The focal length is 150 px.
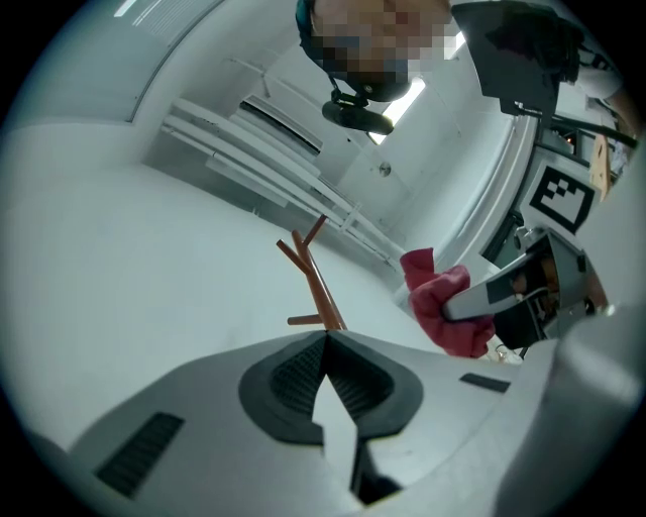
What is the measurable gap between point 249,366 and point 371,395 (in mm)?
59

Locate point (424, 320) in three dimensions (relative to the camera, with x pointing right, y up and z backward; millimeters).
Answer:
(108, -63, -139)

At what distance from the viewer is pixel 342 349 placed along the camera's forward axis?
83 mm

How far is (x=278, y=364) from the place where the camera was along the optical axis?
0.061 metres

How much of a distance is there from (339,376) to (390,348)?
0.040 metres

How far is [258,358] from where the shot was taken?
0.206ft

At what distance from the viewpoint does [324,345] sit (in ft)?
0.318

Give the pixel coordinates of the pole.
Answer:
(316, 283)

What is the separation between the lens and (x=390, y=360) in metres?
0.061

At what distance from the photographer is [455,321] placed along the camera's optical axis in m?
0.116

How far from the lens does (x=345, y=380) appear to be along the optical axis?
8.1 cm

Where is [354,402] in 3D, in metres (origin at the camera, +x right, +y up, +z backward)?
(0.018, -0.082, -0.069)

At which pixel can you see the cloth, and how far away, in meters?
(440, 300), 0.130 meters

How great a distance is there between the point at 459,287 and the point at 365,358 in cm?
13.0

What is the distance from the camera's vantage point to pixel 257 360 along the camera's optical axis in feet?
0.200
